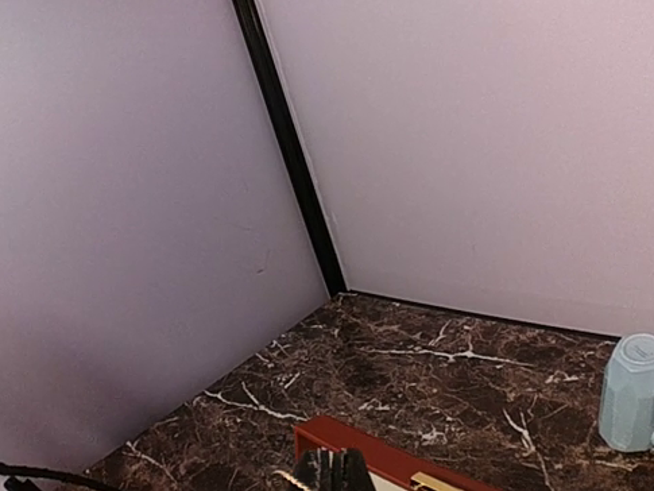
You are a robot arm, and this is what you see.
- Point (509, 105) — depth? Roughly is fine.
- About 56 cm.
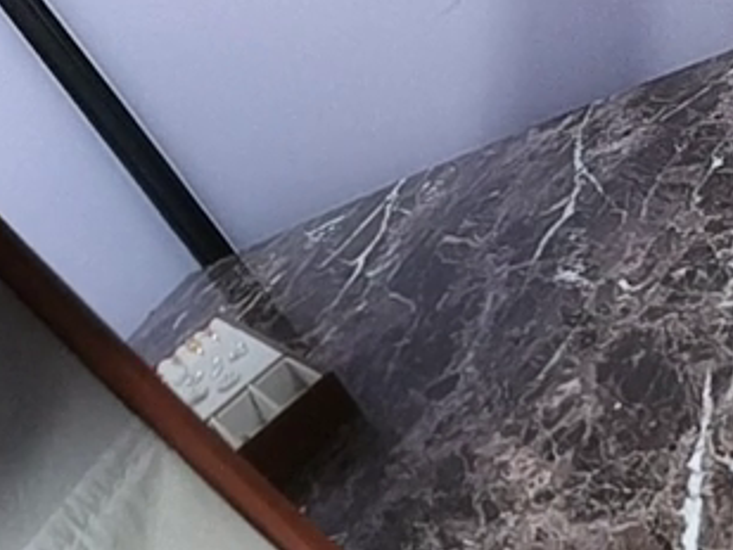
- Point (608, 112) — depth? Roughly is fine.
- About 51 cm.
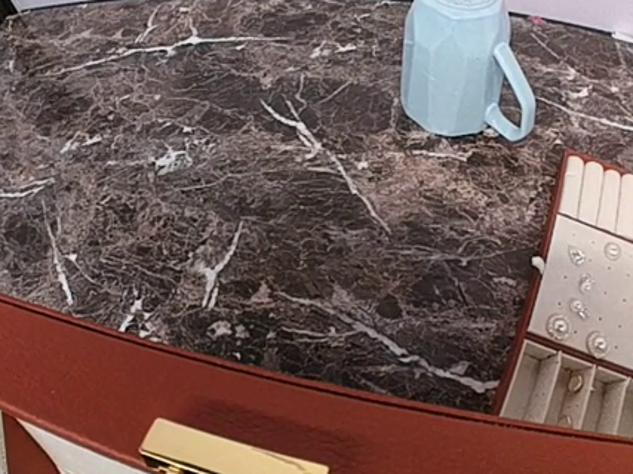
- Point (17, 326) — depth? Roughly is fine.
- About 11 cm.
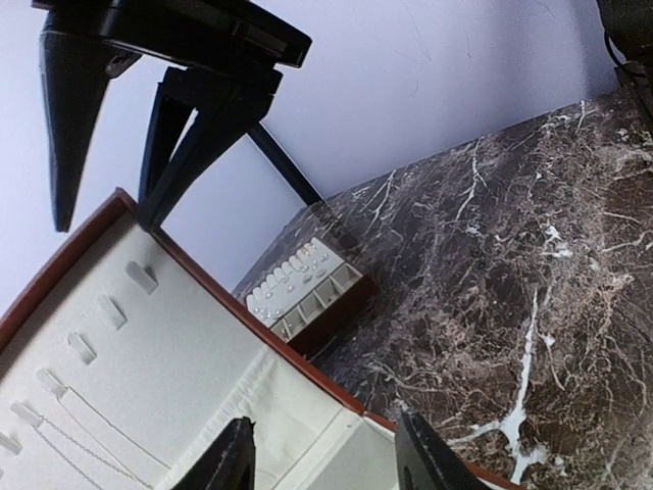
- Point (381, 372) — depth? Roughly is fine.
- About 26 cm.
